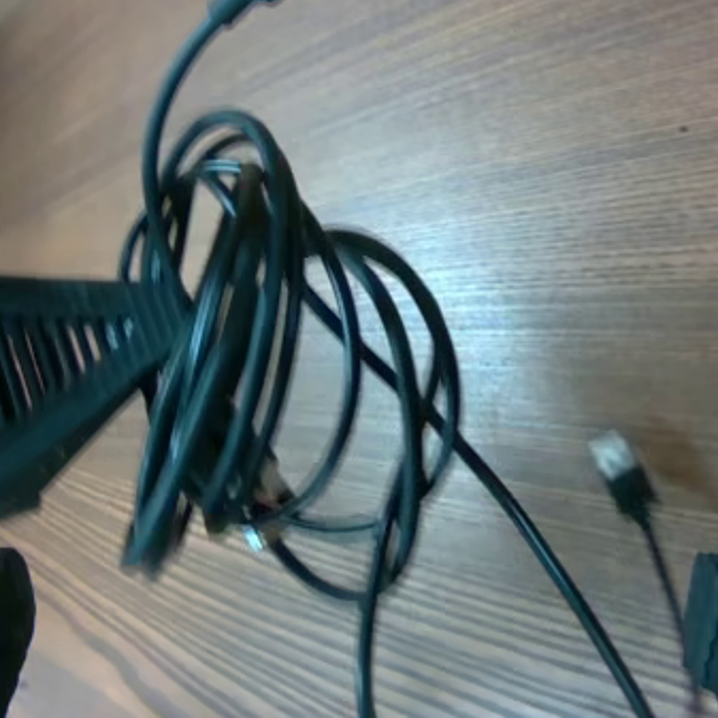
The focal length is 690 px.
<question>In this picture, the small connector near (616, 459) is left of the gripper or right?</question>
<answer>right</answer>
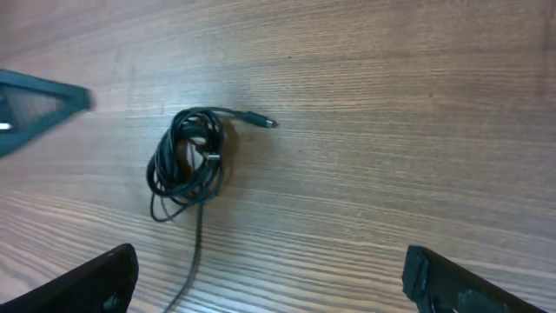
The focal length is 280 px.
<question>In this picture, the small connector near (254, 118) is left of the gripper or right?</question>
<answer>left</answer>
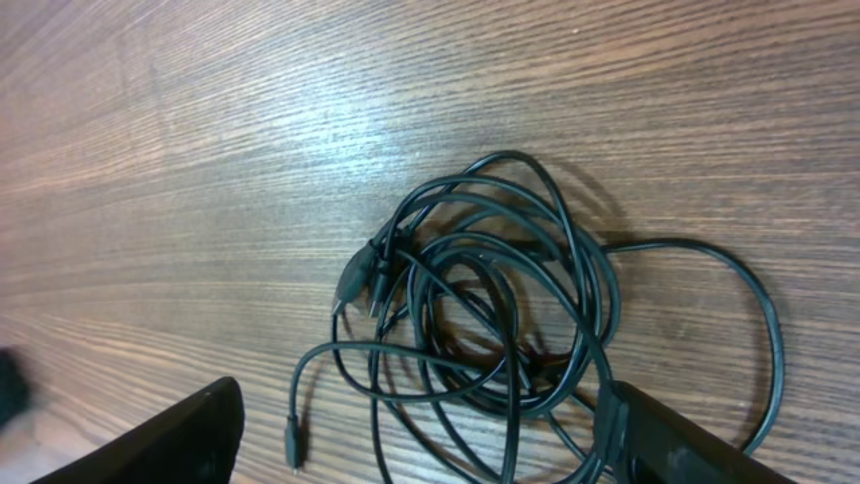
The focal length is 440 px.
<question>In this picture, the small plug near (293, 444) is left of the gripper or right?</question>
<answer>left</answer>
